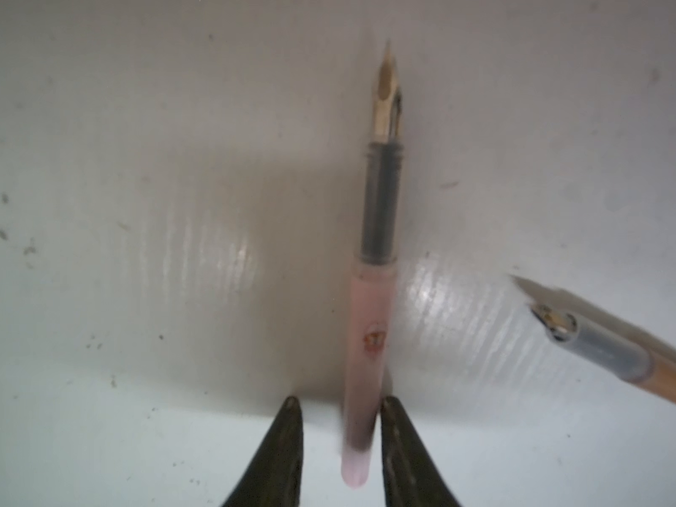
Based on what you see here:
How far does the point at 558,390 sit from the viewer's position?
0.313 feet

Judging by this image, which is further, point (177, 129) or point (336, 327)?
point (336, 327)

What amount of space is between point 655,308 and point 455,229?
0.225 feet

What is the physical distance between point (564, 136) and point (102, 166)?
0.11 m

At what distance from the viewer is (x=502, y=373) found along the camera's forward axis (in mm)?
93

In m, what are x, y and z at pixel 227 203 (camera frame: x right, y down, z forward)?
(-0.027, -0.011, 0.070)

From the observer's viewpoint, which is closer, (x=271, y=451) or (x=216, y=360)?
(x=271, y=451)

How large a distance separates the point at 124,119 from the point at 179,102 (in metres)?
0.01

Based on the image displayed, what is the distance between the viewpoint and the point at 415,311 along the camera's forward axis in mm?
84

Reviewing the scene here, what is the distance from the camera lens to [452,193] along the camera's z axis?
2.73 inches

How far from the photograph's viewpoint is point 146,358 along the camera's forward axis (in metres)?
0.09

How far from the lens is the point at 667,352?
0.294 ft

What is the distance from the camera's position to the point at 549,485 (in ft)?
0.38

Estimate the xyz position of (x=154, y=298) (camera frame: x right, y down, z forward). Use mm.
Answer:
(-51, 12, 80)

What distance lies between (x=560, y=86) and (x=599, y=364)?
75mm

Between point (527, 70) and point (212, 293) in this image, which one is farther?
point (212, 293)

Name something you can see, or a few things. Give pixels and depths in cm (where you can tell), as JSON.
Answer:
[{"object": "tan-brown pen", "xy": [640, 363], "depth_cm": 7.9}, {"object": "pink pen", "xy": [370, 316]}]

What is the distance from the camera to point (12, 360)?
0.09m
